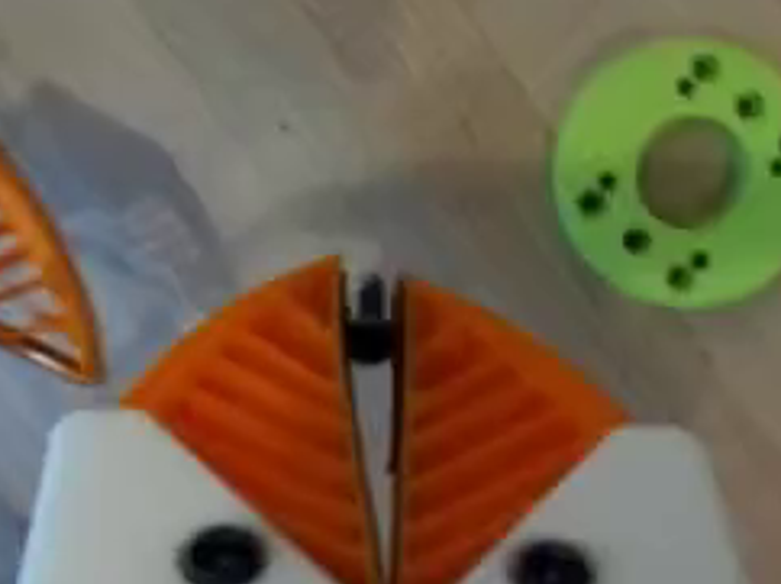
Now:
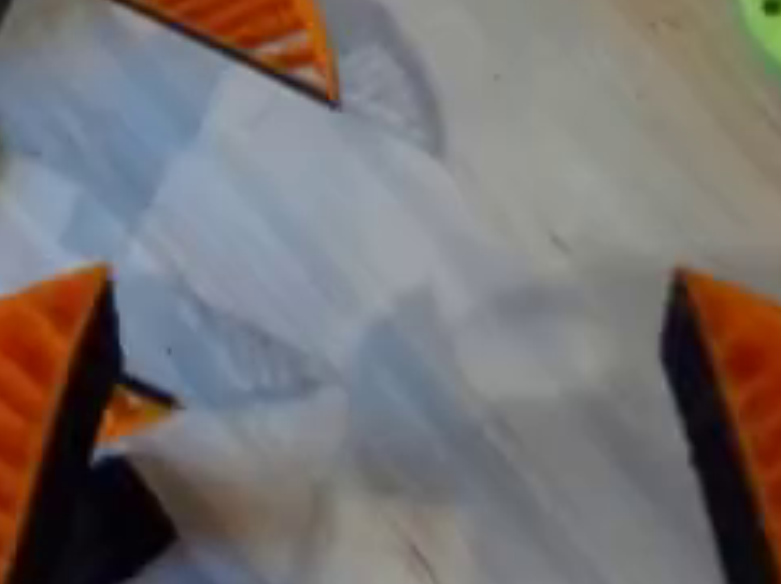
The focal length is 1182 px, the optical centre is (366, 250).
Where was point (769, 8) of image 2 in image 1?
[586, 204]
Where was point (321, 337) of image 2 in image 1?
hidden
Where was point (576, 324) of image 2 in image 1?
hidden
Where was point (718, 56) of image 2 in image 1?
[527, 242]
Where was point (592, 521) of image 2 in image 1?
out of view
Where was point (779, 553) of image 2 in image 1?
on the gripper
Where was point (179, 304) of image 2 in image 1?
out of view
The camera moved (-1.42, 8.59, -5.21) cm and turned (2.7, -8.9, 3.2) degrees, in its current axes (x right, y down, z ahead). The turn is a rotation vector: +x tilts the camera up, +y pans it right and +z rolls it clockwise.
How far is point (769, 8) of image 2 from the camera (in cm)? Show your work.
Match in image 1: (586, 204)
Lens distortion: small
Corrected for the turn = (586, 204) rotated by (-2.7, 8.9, -3.2) degrees = (781, 241)
Disparity in y = 241 − 8 = 233 px
Pixels from centre = 241 − 250 = -9 px
Depth = (focal length × move down − pixels from centre × move ahead) / disparity = (1182 × 8.59 − (-9) × (-5.21)) / 233 = (10153.38 − 46.89) / 233 = 10106.49 / 233 = 43.4 cm
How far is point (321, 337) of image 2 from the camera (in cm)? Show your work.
Match in image 1: hidden, so can't triangulate
Depth by eye ≈ 48.2 cm
